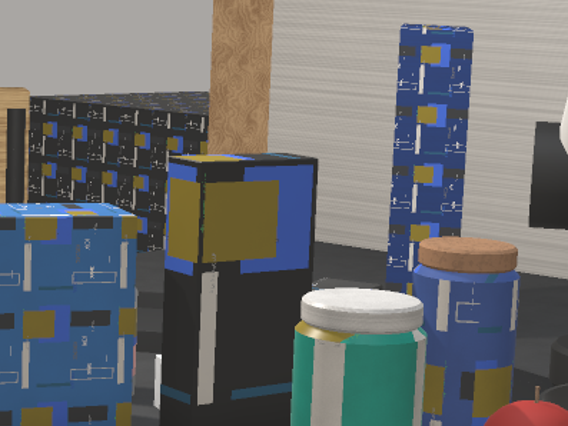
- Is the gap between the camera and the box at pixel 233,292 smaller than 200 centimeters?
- Yes.
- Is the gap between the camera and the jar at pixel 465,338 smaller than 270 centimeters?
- Yes.
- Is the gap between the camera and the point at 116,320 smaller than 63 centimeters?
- No.
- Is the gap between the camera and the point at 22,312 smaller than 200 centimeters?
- Yes.
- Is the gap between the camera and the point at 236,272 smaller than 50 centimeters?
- No.
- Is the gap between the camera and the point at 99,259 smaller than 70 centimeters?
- No.
